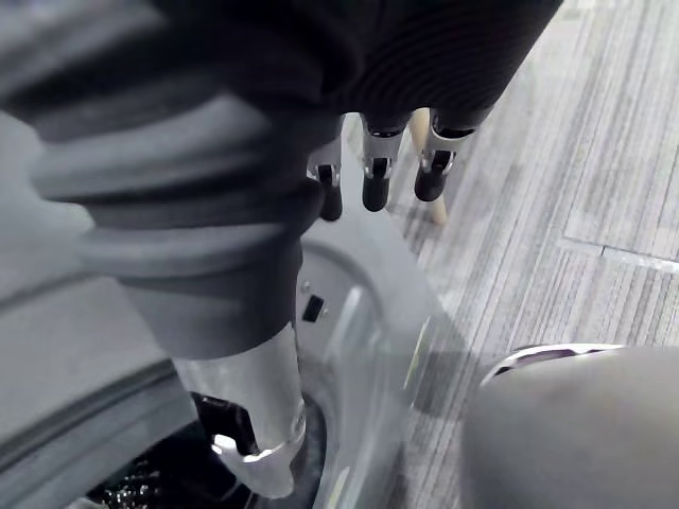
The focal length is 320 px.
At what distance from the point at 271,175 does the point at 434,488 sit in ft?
2.009

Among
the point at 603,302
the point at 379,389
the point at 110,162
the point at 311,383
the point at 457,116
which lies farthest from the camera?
the point at 603,302

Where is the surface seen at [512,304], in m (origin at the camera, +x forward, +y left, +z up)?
(0.539, -0.306, -0.065)

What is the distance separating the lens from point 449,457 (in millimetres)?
513

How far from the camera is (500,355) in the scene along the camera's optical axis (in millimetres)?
526

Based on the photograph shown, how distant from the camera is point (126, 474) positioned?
0.352 feet

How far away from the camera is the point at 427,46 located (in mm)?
62

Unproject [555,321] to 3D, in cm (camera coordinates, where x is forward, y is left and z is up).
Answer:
(50.9, -35.6, -8.8)

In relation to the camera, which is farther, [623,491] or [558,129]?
[558,129]

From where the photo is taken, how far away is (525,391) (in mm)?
108

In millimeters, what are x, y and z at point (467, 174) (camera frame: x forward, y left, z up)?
(634, -270, 181)

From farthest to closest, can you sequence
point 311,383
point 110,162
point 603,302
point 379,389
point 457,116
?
1. point 603,302
2. point 379,389
3. point 311,383
4. point 457,116
5. point 110,162

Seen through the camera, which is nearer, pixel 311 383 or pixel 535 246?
pixel 311 383

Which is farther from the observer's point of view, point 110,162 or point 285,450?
point 285,450

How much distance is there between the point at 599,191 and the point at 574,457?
24.37 inches

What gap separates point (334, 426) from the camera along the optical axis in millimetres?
270

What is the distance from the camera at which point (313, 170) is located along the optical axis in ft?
0.446

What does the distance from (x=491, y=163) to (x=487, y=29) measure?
2.113 feet

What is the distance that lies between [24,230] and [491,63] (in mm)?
122

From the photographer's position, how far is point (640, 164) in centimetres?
52.1

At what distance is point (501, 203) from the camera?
593 millimetres

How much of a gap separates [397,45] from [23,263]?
103 mm

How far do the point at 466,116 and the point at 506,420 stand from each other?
0.338 feet
